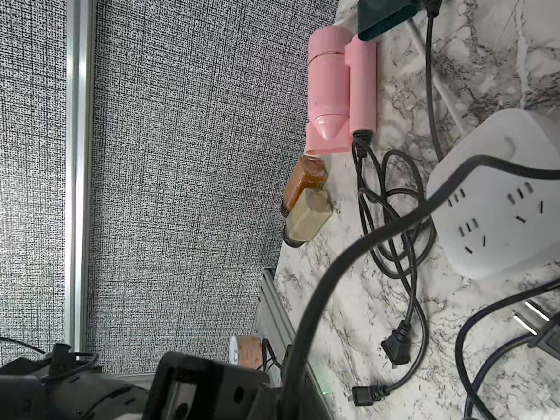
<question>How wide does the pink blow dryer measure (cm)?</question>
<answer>9.5</answer>
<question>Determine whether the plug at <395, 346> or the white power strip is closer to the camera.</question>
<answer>white power strip</answer>
